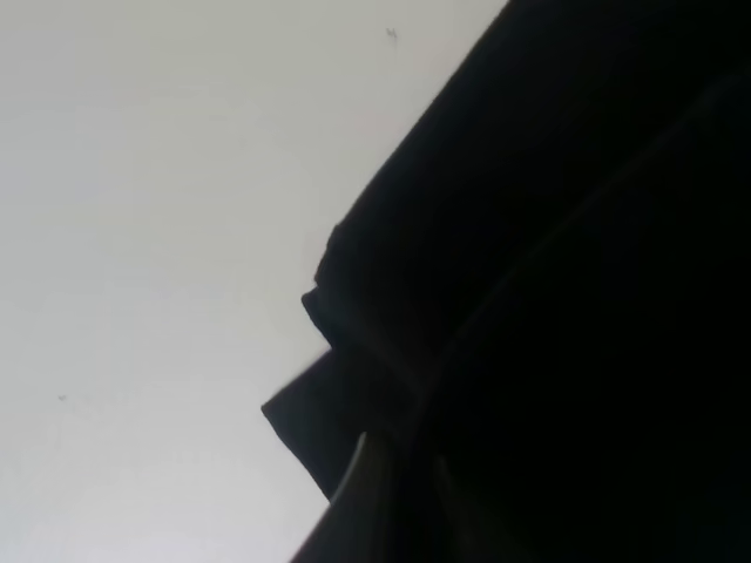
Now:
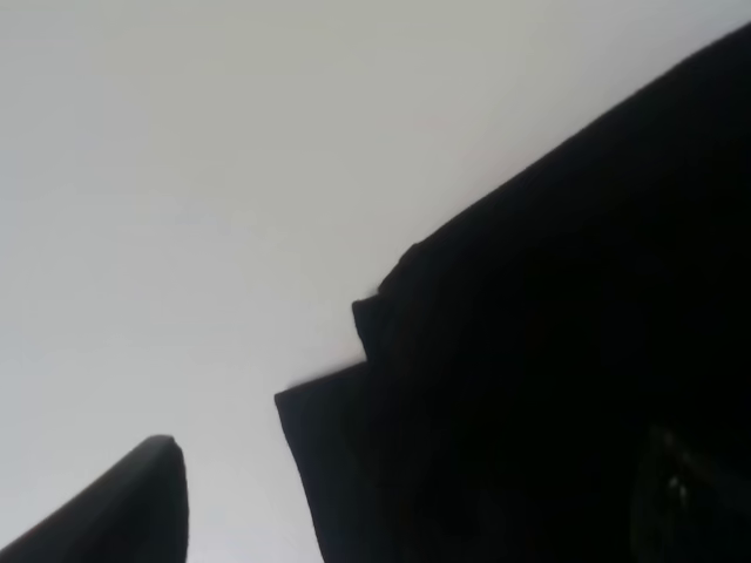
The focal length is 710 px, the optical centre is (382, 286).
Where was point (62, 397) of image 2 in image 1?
out of view
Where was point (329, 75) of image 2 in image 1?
[147, 20]
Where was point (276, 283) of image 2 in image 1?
[147, 226]
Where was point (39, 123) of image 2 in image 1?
out of view
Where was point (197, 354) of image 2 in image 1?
[95, 306]
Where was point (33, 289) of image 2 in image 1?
out of view
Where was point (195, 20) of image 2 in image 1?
out of view
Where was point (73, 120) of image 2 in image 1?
out of view
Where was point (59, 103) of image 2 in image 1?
out of view
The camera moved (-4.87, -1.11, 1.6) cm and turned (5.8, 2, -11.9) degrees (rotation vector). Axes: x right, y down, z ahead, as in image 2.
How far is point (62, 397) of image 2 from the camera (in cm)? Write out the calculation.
In image 1: out of view, so can't triangulate
Depth ~ 22.5 cm
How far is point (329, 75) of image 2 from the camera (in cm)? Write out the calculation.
In image 1: (147, 20)
Lens distortion: small
Corrected for the turn = (147, 20) rotated by (-5.8, -2, 11.9) degrees = (180, 53)
Shift in x = 180 - 329 = -149 px
Pixels from centre = 180 - 382 = -202 px
Depth = (focal length * move right - pixels from centre * move ahead) / shift = (710 * (-4.87) - (-202) * 1.6) / (-149) = (-3457.7 - (-323.2)) / (-149) = -3134.5 / (-149) = 21.0 cm
